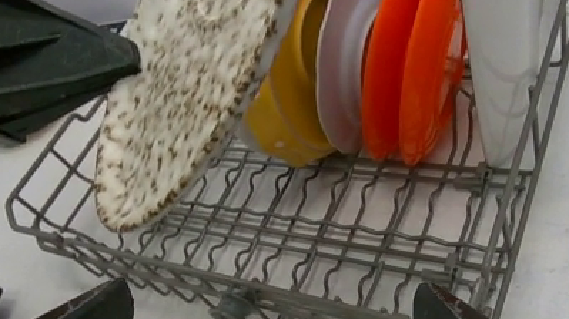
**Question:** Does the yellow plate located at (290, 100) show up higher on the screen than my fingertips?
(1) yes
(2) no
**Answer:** (1)

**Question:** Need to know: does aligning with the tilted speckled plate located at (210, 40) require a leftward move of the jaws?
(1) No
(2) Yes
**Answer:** (2)

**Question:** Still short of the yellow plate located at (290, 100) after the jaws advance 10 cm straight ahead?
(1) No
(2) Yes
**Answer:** (2)

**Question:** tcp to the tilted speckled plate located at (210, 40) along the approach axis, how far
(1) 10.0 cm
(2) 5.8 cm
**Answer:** (1)

